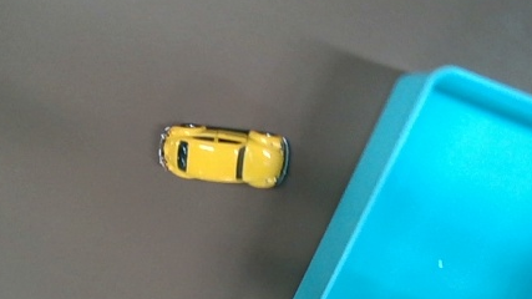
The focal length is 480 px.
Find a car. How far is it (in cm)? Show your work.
Location: (221, 153)
Endpoints: (160, 146), (287, 163)
Span in the image = sqrt((287 - 160)^2 + (163 - 146)^2) = 128 px
True span ≈ 11.3 cm
Depth = focal length * true span / span in the image = 480 * 11.3 / 128 = 42.4 cm
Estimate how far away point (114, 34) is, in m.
0.418
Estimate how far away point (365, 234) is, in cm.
44.9
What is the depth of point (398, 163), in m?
0.427
